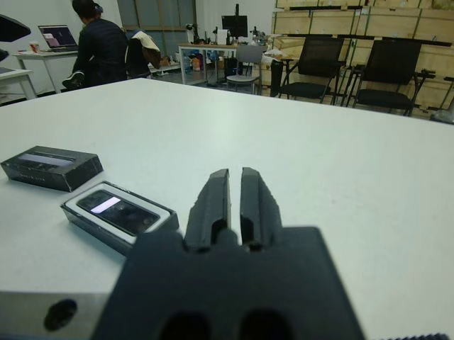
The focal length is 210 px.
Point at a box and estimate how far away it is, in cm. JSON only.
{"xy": [164, 216], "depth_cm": 19.1}
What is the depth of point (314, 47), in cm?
225.0
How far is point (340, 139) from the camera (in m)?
0.380
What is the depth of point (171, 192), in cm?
25.5
